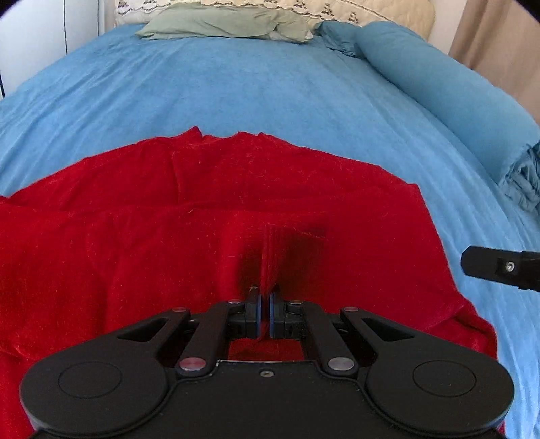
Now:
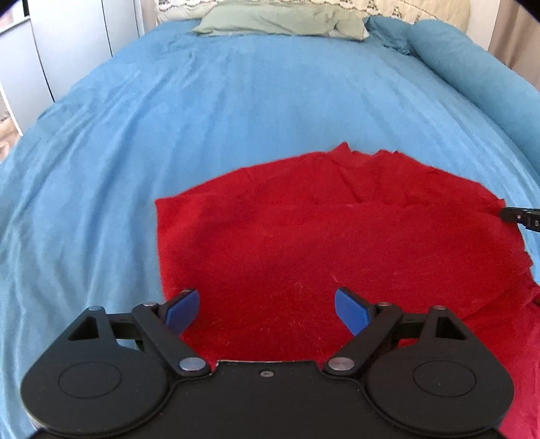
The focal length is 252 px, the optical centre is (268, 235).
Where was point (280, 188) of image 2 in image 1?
[101, 175]
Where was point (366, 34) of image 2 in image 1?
[309, 37]
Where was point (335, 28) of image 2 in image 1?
[275, 30]
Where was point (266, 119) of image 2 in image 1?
[135, 112]
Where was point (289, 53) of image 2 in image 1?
[210, 53]
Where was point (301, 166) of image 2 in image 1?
[132, 153]
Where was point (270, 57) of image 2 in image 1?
[187, 57]
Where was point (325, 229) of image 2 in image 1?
[118, 211]
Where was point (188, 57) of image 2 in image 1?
[114, 59]
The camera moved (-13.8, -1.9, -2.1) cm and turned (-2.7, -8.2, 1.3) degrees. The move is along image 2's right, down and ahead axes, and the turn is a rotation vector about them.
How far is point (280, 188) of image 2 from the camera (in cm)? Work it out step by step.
Same point in image 1: (101, 175)
Lens distortion: too large to triangulate
Depth by eye ≈ 22.8 cm
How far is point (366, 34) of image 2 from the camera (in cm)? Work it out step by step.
Same point in image 1: (309, 37)
Lens distortion: too large to triangulate
Depth by eye ≈ 69.4 cm
